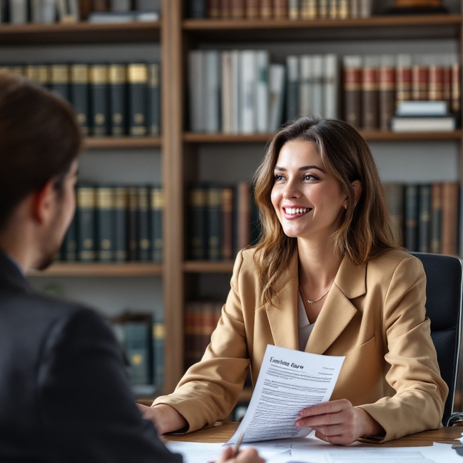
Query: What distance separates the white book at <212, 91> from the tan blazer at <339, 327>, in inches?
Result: Straight-line distance, the white book at <212, 91> to the tan blazer at <339, 327>: 64.9 inches.
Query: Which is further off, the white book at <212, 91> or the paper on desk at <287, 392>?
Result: Of the white book at <212, 91> and the paper on desk at <287, 392>, the one sitting further away is the white book.
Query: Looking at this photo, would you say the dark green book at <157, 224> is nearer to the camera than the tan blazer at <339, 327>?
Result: No.
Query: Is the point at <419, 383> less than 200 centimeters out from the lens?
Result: No.
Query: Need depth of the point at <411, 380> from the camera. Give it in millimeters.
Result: The point at <411, 380> appears at a camera distance of 2801 millimeters.
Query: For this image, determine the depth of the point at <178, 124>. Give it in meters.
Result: The point at <178, 124> sits 4.325 meters from the camera.
